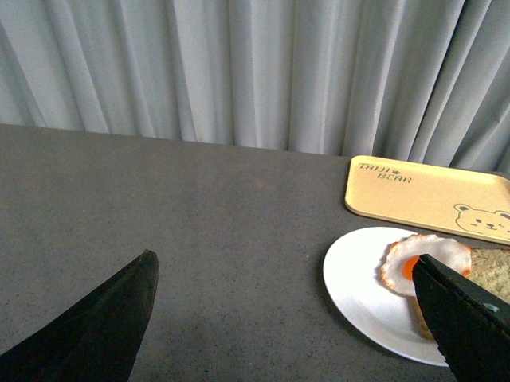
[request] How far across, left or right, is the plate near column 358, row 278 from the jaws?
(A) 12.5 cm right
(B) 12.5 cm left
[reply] A
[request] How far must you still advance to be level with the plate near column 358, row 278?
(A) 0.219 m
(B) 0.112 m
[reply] A
